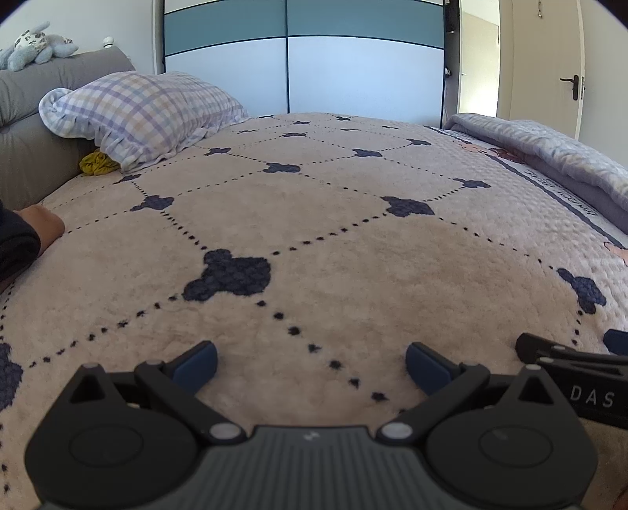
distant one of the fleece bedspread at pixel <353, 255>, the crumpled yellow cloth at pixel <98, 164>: crumpled yellow cloth
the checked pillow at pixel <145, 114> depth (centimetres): 50.5
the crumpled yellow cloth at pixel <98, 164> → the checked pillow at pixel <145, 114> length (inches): 6.6
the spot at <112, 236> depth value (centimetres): 26.1
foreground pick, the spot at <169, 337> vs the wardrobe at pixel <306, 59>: spot at <169, 337>
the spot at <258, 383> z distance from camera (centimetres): 12.8
